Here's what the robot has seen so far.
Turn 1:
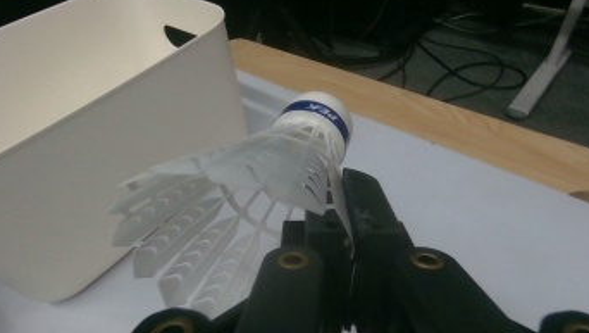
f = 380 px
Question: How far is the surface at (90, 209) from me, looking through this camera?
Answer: It's about 27.4 cm away.

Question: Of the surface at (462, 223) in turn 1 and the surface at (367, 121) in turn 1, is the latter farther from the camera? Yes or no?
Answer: Yes

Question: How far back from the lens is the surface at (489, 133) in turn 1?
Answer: The camera is 41.5 cm from the surface at (489, 133) in turn 1.

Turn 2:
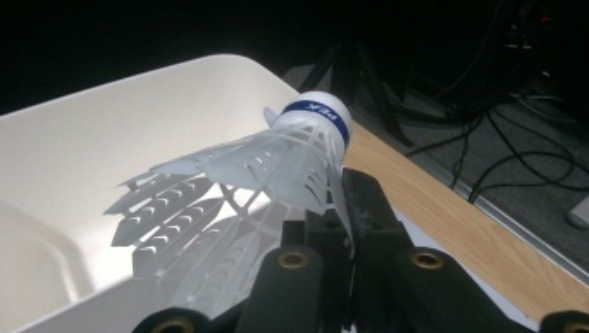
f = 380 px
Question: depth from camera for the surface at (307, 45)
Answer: Looks like 162.9 cm.

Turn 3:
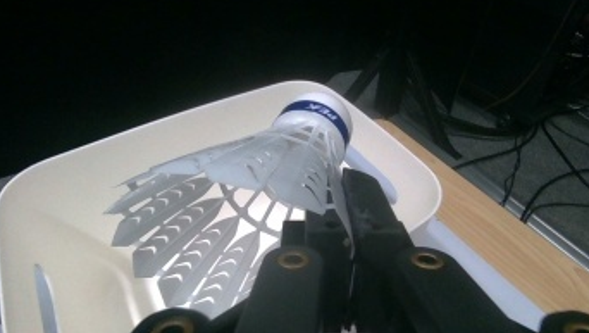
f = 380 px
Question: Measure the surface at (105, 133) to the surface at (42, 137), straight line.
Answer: Roughly 17.9 cm in a straight line.

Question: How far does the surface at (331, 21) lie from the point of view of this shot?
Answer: Its depth is about 144.2 cm.

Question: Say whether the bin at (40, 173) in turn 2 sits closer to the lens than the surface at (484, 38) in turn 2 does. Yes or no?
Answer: Yes

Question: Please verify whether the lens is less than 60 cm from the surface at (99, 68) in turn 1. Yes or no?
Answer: Yes

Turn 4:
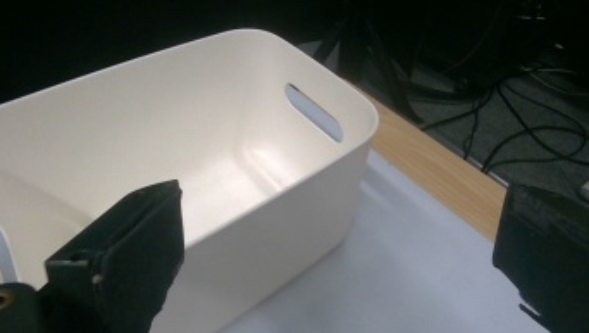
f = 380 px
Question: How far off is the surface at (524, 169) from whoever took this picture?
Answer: Approximately 129.5 cm.

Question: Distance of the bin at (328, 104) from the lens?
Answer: Around 31.9 cm.

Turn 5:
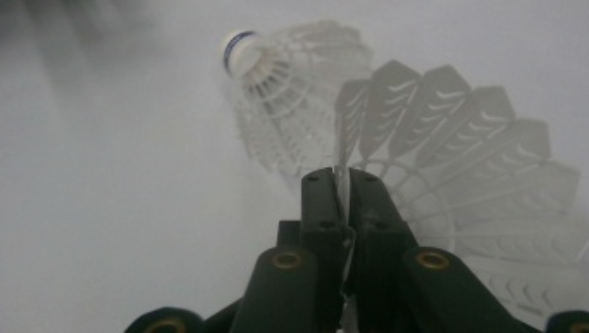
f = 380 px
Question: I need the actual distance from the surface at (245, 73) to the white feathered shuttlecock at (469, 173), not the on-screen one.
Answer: Around 10.7 cm.

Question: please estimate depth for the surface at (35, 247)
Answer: Close to 17.8 cm.

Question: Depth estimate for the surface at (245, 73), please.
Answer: Around 17.7 cm.

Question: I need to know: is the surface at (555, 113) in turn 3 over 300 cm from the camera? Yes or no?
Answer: No

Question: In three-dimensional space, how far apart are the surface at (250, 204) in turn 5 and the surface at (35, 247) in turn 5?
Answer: I'd say 10.7 cm.

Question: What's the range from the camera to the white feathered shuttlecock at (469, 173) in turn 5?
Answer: Around 12.7 cm.

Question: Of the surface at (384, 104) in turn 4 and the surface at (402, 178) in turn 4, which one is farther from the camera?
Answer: The surface at (384, 104) in turn 4.

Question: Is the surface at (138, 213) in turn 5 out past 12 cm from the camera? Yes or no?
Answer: Yes

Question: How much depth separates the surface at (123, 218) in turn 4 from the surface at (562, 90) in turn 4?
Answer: by 153.3 cm

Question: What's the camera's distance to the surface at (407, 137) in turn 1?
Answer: 39.8 cm or so.

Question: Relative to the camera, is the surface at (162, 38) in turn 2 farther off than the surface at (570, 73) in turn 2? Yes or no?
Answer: No

